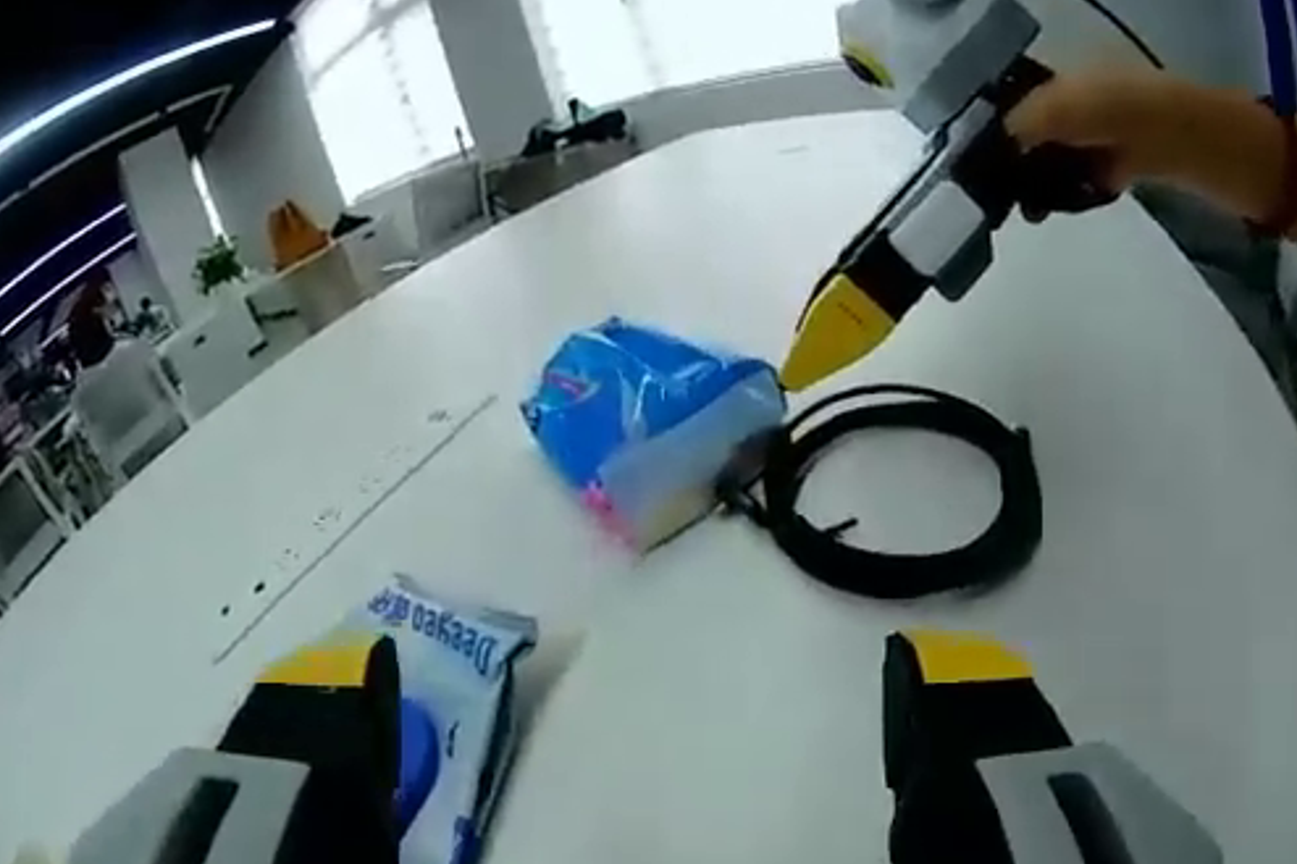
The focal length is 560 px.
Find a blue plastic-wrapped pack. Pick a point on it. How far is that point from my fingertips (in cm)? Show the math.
Where the fingertips would meet: pixel (644, 596), depth ≈ 12.4 cm
Blue plastic-wrapped pack: pixel (639, 413), depth ≈ 25.6 cm
Ahead = object depth - fingertip depth = 25.6 - 12.4 = 13.2 cm
Right of the fingertips ≈ -0.5 cm
Down from the fingertips ≈ -3.6 cm
Straight-line distance = √(ahead² + right² + down²) = √(13.2² + (-0.5)² + (-3.6)²) = 13.7 cm
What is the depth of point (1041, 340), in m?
0.300
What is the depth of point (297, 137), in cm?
364.2
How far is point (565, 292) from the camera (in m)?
0.610
